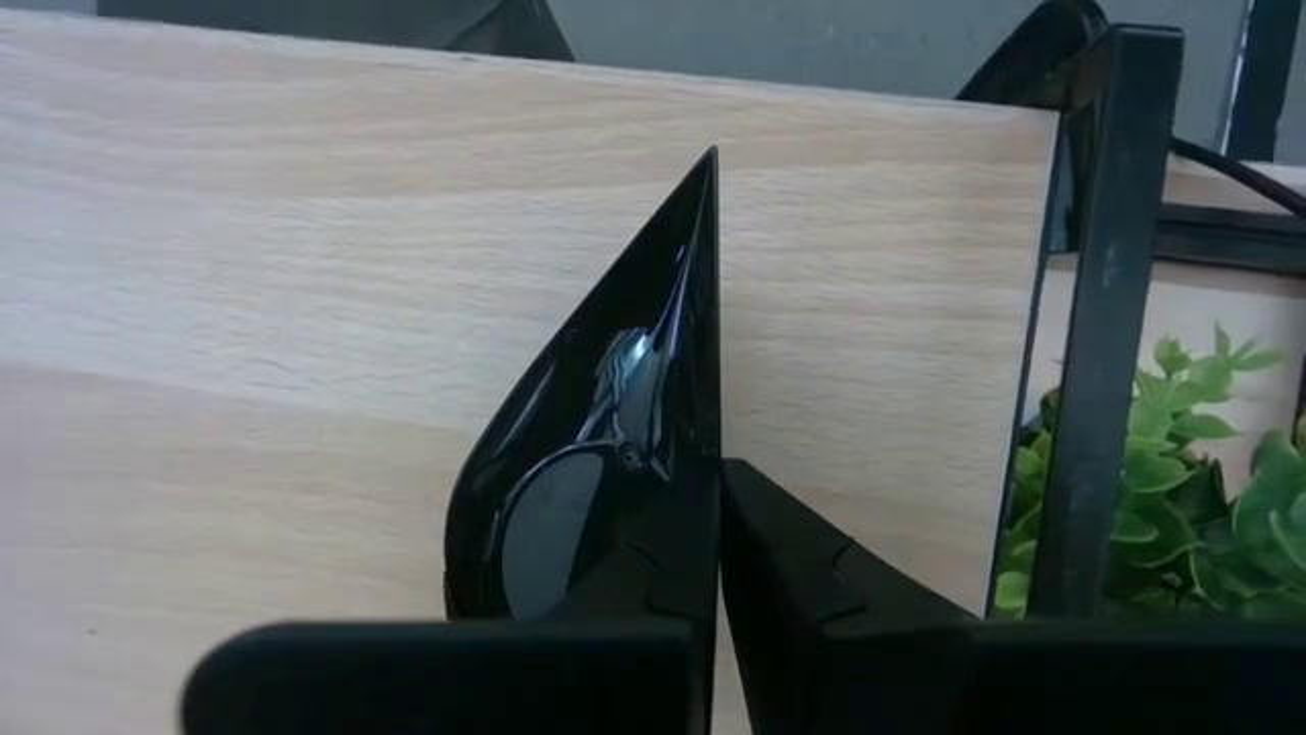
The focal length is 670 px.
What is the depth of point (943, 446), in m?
0.143
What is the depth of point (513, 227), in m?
0.157
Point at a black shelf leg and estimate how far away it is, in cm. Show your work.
Location: (1094, 307)
Opposite edges: (1070, 317), (1141, 326)
Apparent span = sqrt((1141 - 1070)^2 + (326 - 317)^2) = 72 px
Real span: about 1.1 cm
Distance = focal length * real span / apparent span = 670 * 1.1 / 72 = 10.2 cm
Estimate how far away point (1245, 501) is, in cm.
14.6
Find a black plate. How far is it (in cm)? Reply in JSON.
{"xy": [611, 427], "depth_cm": 11.3}
